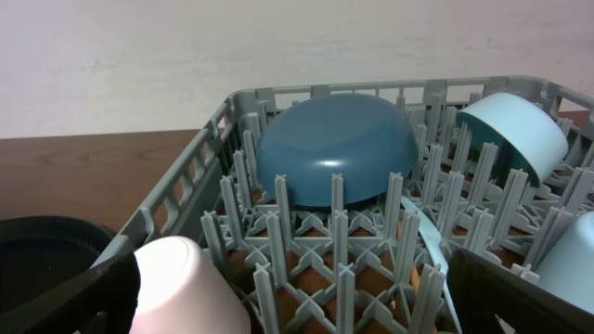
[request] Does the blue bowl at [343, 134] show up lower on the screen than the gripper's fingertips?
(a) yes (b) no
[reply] b
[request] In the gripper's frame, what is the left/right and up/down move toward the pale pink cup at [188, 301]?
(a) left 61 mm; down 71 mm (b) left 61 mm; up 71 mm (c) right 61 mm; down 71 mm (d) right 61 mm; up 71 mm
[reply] a
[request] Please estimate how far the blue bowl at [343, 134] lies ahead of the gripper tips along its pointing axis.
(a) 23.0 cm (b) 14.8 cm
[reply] a
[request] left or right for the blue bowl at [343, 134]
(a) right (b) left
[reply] a
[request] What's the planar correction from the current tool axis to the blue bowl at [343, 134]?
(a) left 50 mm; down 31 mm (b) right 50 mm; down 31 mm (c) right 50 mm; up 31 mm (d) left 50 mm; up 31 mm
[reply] b
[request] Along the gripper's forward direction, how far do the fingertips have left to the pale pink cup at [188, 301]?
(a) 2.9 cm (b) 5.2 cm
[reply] b
